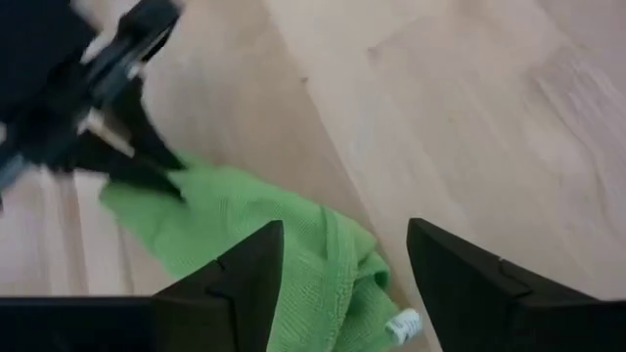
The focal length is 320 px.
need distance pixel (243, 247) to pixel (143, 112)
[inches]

6.5

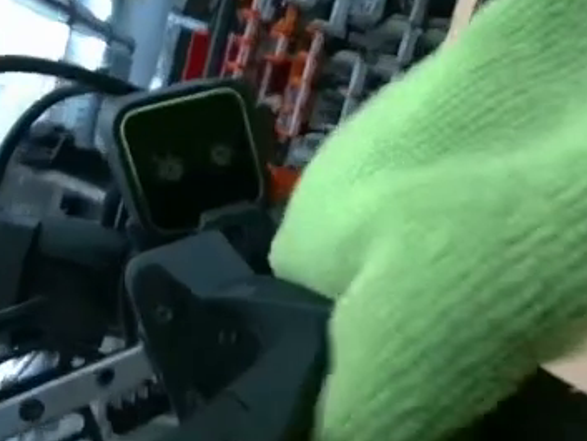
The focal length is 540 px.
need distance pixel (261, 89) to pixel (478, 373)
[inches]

87.9

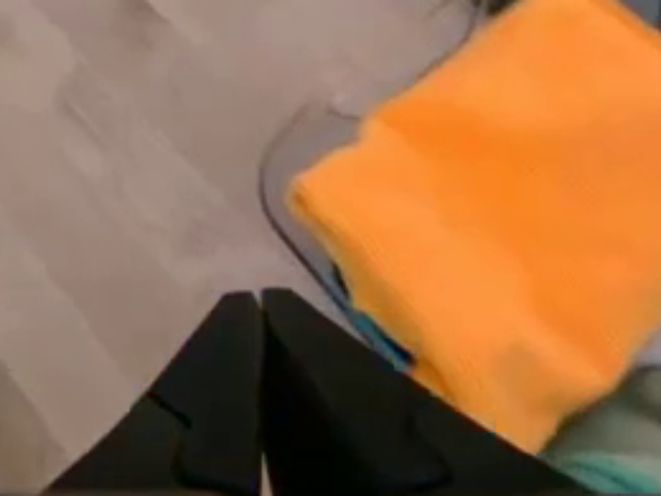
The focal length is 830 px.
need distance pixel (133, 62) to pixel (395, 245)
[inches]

9.0

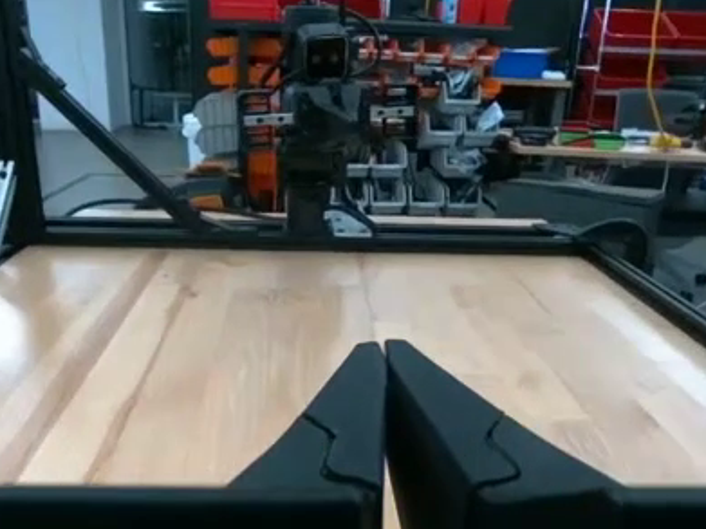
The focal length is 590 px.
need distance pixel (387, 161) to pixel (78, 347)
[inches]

82.7

